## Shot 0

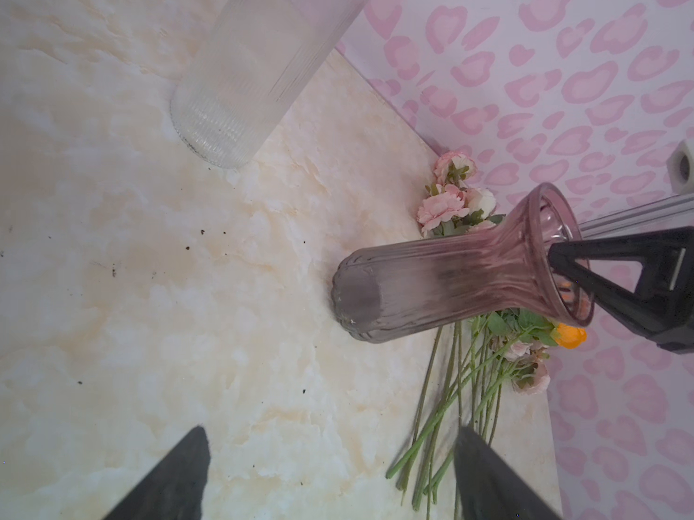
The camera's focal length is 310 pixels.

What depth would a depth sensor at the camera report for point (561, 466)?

29.1 in

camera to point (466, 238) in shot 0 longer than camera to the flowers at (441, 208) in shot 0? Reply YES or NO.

NO

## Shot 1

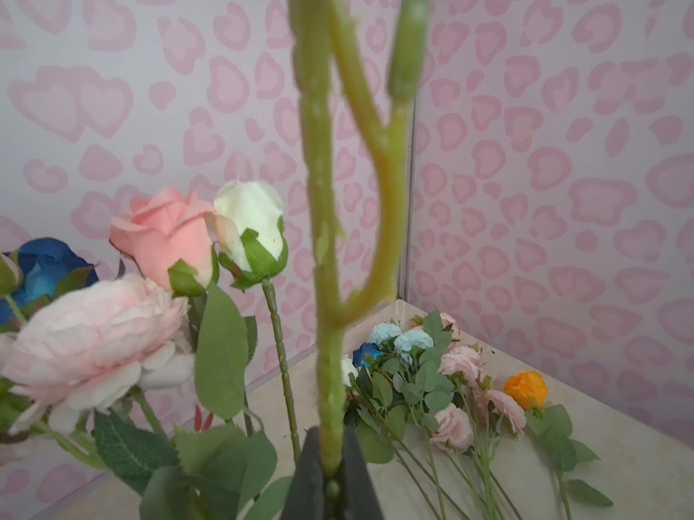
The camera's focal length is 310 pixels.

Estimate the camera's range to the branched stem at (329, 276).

2.5 in

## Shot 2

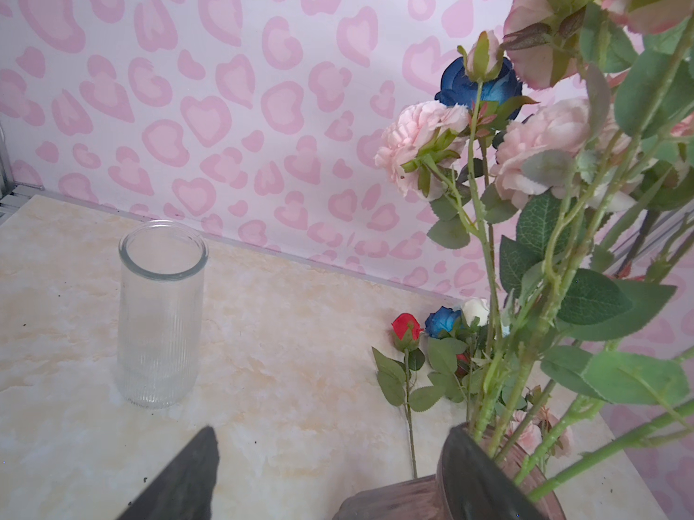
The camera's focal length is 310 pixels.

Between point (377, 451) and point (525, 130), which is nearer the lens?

Point (525, 130)

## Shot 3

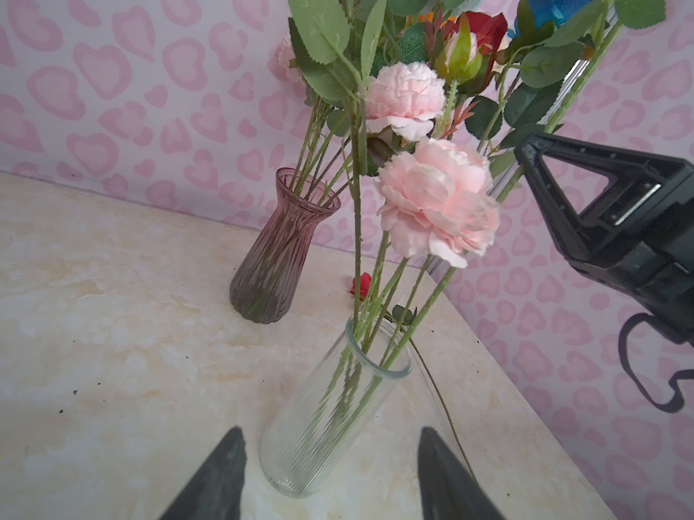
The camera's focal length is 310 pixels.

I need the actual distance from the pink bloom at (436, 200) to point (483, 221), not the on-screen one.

1.1 in

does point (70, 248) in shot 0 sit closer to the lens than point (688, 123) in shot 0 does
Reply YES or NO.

YES

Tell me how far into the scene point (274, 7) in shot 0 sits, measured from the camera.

7.5 in

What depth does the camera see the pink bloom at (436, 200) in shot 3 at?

6.6 in

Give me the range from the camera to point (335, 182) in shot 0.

16.5 in

